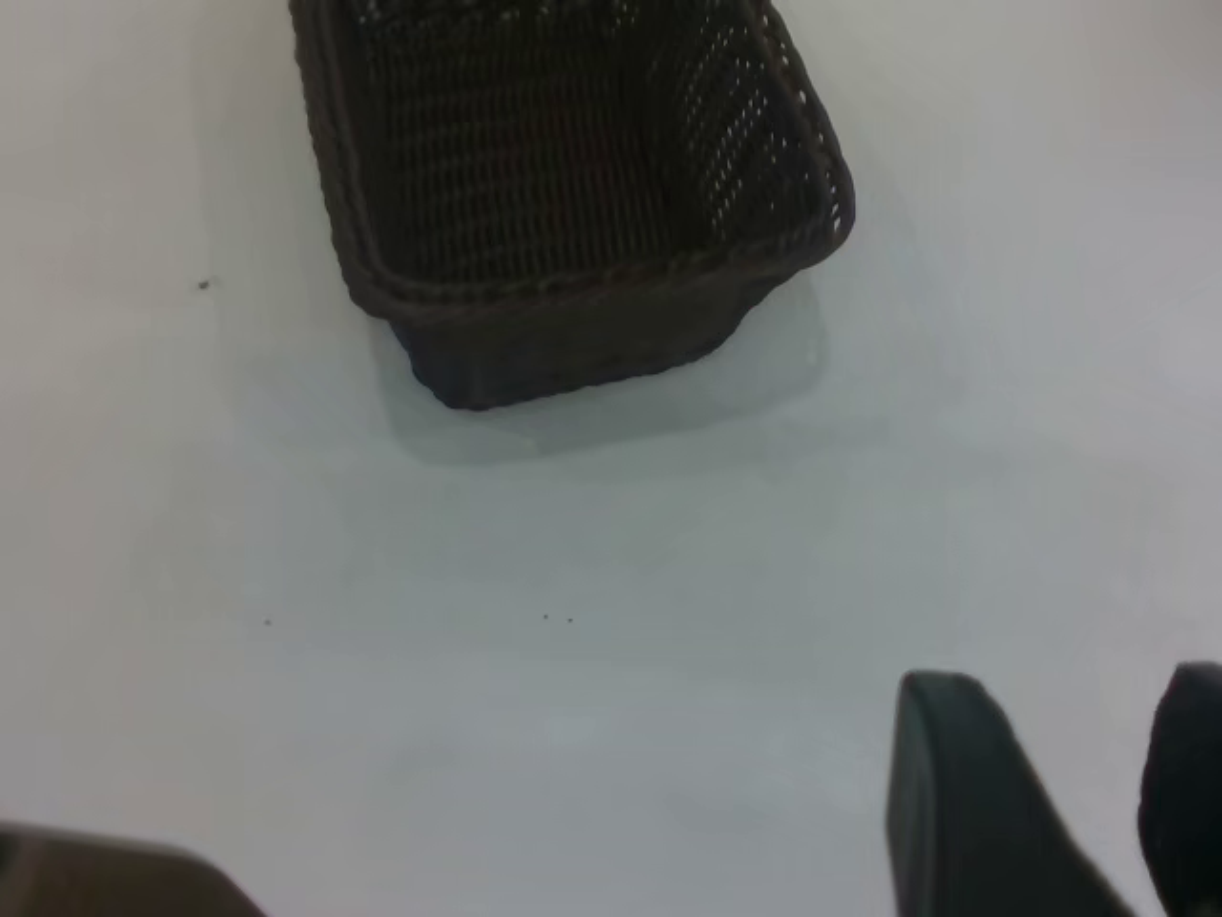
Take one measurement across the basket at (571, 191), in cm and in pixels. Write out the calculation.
True span ≈ 20.1 cm
Opposite edges: (328, 217), (828, 117)
Span in the image = √((828 - 328)² + (217 - 117)²) = 510 px
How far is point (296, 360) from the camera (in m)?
0.52
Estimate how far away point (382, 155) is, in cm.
56.0
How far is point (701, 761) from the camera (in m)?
0.44
